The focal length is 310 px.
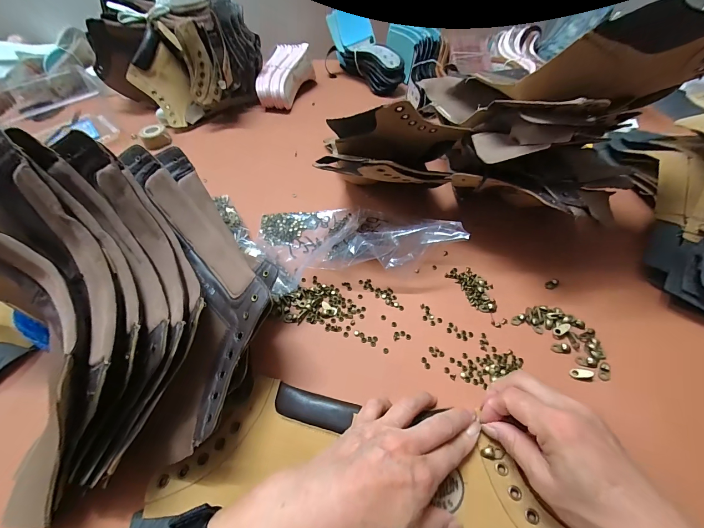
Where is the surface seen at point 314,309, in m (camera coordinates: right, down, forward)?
(-0.042, 0.051, 0.345)

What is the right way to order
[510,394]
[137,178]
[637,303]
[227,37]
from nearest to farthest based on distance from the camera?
1. [510,394]
2. [137,178]
3. [637,303]
4. [227,37]

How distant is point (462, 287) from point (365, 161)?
0.180 meters

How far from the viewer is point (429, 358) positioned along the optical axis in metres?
0.309

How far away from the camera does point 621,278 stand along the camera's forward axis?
36.2 centimetres

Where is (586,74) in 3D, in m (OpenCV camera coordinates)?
(0.224, -0.181, 0.297)

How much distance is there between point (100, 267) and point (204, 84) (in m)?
0.473

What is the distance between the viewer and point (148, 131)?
588 millimetres

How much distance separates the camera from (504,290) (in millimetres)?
355

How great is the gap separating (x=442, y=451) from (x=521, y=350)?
14.2 centimetres

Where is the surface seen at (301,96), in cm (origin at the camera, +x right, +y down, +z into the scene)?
(-11.3, -37.5, 69.4)

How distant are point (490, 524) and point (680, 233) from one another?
0.361 metres

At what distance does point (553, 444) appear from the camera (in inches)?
7.94

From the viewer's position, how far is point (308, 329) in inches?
13.13

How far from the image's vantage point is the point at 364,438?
21.5cm

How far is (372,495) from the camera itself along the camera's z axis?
184 millimetres

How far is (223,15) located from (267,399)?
0.698 meters

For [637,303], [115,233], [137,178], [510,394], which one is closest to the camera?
[510,394]

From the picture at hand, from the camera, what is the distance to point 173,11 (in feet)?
1.962

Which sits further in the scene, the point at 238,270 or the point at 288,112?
the point at 288,112

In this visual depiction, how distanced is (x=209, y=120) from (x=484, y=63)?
0.568 metres

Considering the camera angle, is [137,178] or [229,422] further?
[137,178]

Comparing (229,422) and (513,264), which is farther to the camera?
(513,264)
